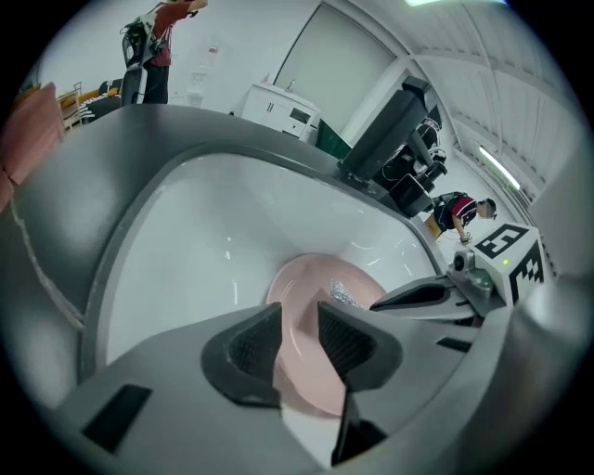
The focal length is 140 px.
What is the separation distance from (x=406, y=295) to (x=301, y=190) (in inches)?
6.90

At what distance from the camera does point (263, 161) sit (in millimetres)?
137

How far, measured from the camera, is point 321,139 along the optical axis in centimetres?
194.6

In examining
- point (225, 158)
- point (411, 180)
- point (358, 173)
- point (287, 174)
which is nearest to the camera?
point (225, 158)

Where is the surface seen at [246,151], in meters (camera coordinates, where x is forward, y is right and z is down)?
(0.124, -0.051, -0.085)

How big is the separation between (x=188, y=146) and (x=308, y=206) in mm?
148

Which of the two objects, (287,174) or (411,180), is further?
(411,180)

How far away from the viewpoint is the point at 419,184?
9.26 inches

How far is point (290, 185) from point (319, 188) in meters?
0.039

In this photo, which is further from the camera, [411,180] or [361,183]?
[411,180]

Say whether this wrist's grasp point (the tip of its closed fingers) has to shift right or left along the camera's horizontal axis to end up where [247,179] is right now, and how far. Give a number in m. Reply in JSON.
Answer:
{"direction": "left", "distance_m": 0.061}

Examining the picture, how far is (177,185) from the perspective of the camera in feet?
0.291

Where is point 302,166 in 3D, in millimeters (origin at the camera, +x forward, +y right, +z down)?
(150, 6, -79)

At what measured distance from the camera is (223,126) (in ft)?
0.420

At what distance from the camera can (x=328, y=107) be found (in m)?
1.918

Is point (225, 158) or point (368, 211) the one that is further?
point (368, 211)

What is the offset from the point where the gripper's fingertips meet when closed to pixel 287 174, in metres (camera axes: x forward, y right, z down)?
(0.042, -0.019, -0.123)

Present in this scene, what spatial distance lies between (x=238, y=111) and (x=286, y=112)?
2.755 ft

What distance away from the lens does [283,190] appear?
161 millimetres

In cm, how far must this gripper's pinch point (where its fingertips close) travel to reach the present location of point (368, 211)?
18.0

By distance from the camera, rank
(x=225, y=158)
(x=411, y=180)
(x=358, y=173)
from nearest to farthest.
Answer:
1. (x=225, y=158)
2. (x=358, y=173)
3. (x=411, y=180)

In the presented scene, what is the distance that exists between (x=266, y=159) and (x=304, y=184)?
0.053 metres

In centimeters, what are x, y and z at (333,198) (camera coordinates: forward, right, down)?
(18.7, 5.1, -5.2)

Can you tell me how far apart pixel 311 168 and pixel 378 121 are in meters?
0.124

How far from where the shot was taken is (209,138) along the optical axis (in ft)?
0.343

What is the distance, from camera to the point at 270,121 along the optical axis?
164.9 cm
